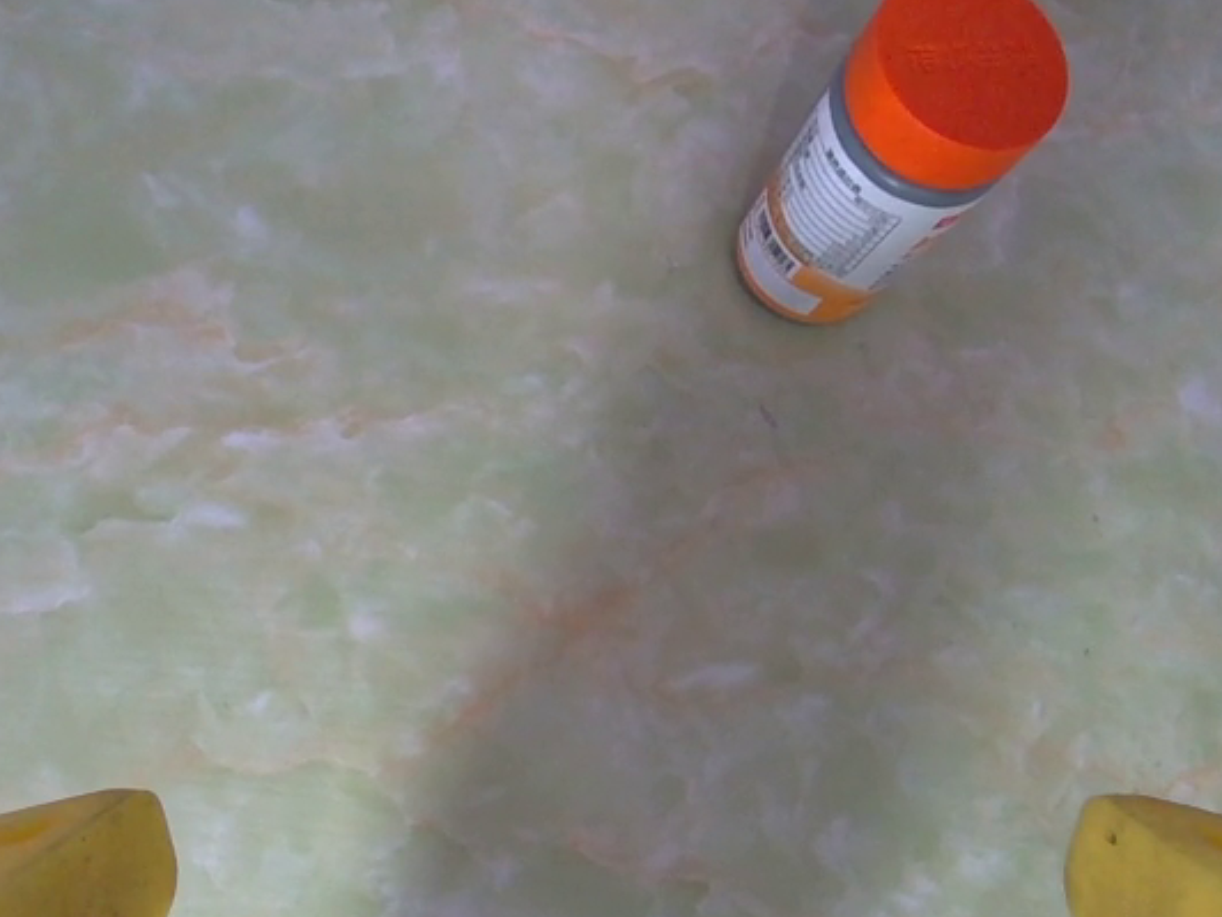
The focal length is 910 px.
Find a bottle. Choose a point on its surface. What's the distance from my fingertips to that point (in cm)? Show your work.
Where the fingertips would meet: at (616, 782), depth ≈ 9.5 cm
Bottle: at (952, 86), depth ≈ 21.2 cm
Ahead = object depth - fingertip depth = 21.2 - 9.5 = 11.7 cm
Right of the fingertips ≈ 8.1 cm
Down from the fingertips ≈ -12.8 cm
Straight-line distance = sqrt(ahead^2 + right^2 + down^2) = sqrt(11.7^2 + 8.1^2 + (-12.8)^2) = 19.1 cm
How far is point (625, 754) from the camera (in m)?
0.272
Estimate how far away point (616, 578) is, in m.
0.283
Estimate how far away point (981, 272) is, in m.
0.332
